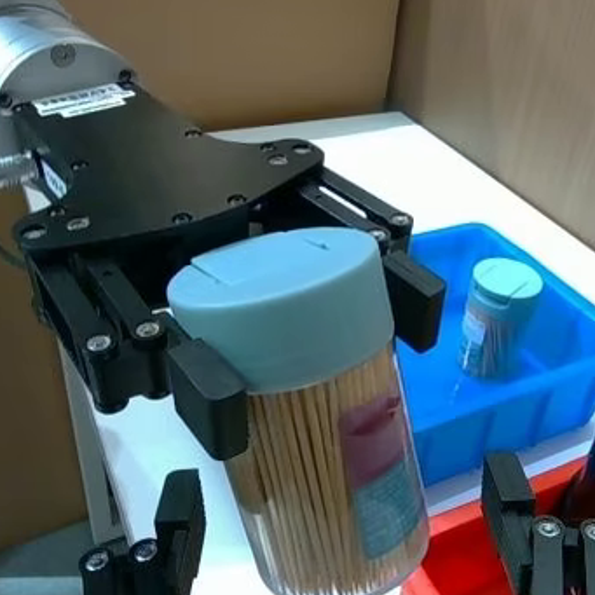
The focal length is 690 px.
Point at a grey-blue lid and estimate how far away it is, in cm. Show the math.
Position in the image: (288, 304)
Edges: (188, 332), (384, 288)
Apparent size = sqrt((384 - 188)^2 + (332 - 288)^2) = 201 px
True size ≈ 4.2 cm
Depth = focal length * true size / apparent size = 690 * 4.2 / 201 = 14.4 cm
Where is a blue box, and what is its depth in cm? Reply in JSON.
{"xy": [466, 417], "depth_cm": 39.0}
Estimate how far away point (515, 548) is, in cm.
13.9
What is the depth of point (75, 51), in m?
0.232
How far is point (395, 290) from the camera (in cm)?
16.4
